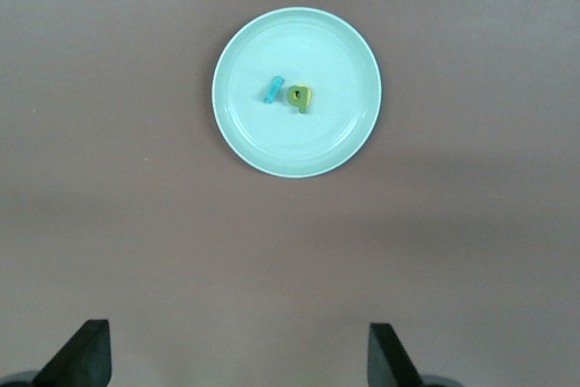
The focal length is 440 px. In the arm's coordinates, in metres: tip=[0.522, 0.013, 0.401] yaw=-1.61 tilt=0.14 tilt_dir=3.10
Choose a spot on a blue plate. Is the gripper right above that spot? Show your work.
Blue plate: pixel (306, 46)
Spot straight below the gripper: (260, 139)
Error right in the image ≈ 0.057 m
Error up in the image ≈ 0.111 m
Image right, in the arm's axes = (cos(yaw), sin(yaw)) = (cos(-1.61), sin(-1.61)) = (-0.039, -0.999)
Image up, in the arm's axes = (-sin(yaw), cos(yaw)) = (0.999, -0.039)
Move = error right * image right + error up * image up = 0.057 * (-0.039, -0.999) + 0.111 * (0.999, -0.039) = (0.109, -0.061) m
New position = tip + move = (0.522, 0.013) + (0.109, -0.061) = (0.631, -0.048) m
Length of the move = sqrt(0.109^2 + (-0.061)^2) = 0.125 m
Lined up (within 0.02 m)? 0.125 >= 0.02, so no
